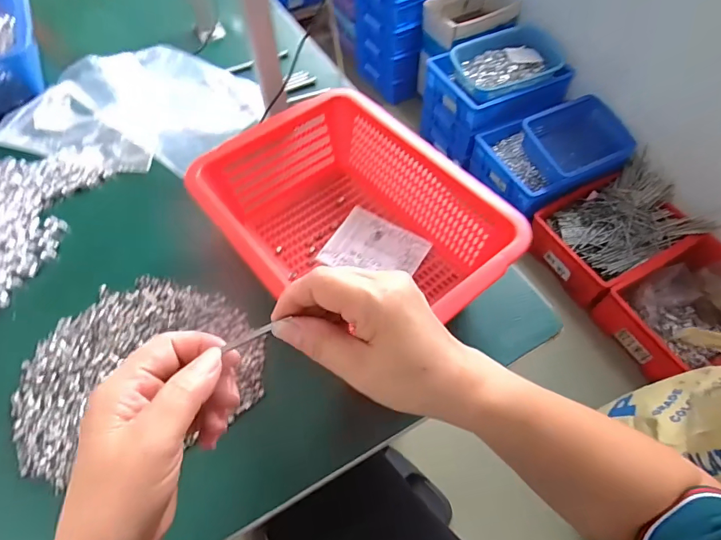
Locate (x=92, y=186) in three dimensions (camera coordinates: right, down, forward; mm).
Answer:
(-364, -114, 568)

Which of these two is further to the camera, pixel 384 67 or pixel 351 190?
pixel 384 67

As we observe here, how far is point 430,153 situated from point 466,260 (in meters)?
0.126

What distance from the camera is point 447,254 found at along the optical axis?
1.598 feet

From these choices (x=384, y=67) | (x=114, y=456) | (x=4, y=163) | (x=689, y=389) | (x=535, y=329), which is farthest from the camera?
(x=384, y=67)

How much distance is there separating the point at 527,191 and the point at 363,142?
0.755m

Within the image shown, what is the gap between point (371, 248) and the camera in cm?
49.9

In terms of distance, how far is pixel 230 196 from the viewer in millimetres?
487

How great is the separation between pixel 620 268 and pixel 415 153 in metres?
1.130

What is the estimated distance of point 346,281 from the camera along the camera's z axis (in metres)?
0.235

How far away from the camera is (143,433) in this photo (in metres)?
0.208

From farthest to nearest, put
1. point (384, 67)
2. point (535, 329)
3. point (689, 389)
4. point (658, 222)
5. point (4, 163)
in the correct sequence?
point (384, 67) → point (658, 222) → point (689, 389) → point (4, 163) → point (535, 329)

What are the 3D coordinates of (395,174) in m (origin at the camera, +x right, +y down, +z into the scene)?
(0.061, -0.166, 0.726)

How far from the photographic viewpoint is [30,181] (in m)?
0.561

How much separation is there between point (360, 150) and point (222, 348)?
607mm

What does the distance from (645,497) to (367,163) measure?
62.8 cm

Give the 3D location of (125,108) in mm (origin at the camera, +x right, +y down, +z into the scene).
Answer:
(-340, -234, 606)

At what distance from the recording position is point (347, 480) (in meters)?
0.588

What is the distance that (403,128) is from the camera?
1.585 feet

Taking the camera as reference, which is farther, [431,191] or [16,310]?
[431,191]

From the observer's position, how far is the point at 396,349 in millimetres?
226

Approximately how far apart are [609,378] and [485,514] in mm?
654

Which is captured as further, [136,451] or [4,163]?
[4,163]
